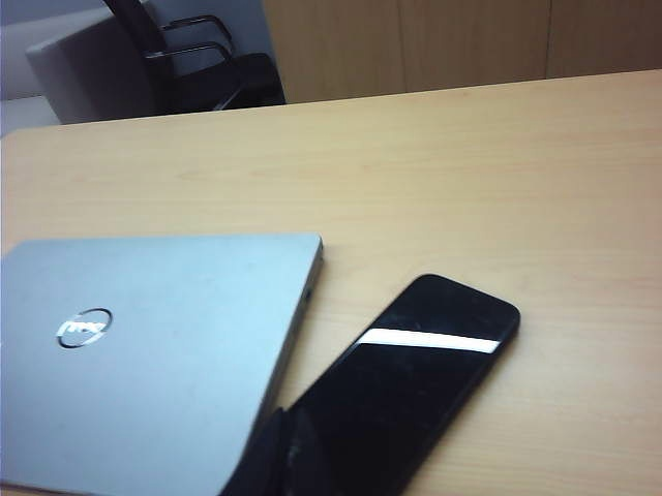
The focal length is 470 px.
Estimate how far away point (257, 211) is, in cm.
49.4
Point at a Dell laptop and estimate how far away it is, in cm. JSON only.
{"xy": [146, 345], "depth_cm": 33.1}
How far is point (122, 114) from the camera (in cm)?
213.4
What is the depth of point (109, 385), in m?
0.308
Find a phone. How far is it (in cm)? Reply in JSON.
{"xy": [368, 421], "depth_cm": 26.1}
